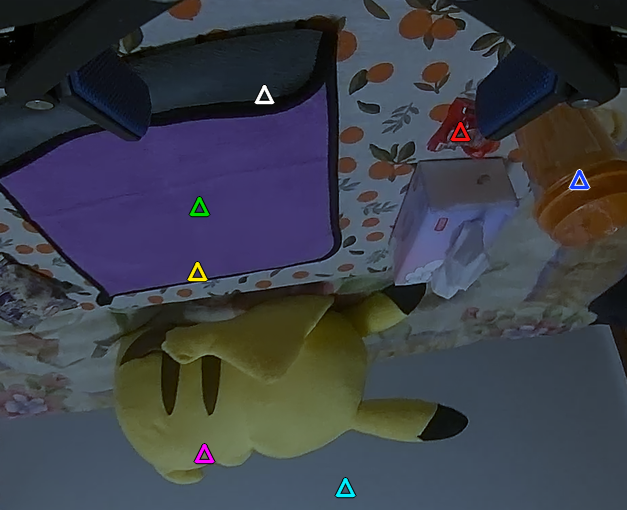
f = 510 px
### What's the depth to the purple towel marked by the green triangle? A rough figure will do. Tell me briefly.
Looks like 46 cm.

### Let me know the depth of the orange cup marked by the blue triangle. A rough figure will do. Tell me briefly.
Its depth is about 28 cm.

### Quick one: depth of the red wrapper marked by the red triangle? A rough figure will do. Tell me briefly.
It's roughly 40 cm from the lens.

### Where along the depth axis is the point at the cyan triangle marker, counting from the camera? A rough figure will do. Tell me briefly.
It's about 159 cm away.

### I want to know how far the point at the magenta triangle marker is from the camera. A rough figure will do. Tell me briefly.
That's 70 cm.

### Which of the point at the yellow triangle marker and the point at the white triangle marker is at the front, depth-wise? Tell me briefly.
The point at the white triangle marker, it seems.

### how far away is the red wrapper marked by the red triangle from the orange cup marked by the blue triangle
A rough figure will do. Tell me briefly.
Close to 14 cm.

